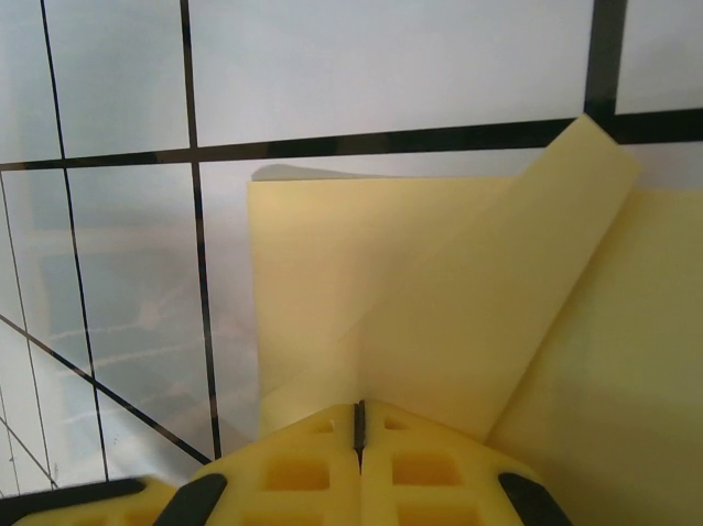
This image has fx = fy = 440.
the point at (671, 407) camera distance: 0.059 m
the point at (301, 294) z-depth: 0.100 m
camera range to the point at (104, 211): 0.165 m
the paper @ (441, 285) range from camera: 0.077 m
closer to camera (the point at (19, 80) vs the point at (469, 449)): the point at (469, 449)
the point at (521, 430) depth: 0.073 m
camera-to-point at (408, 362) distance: 0.084 m
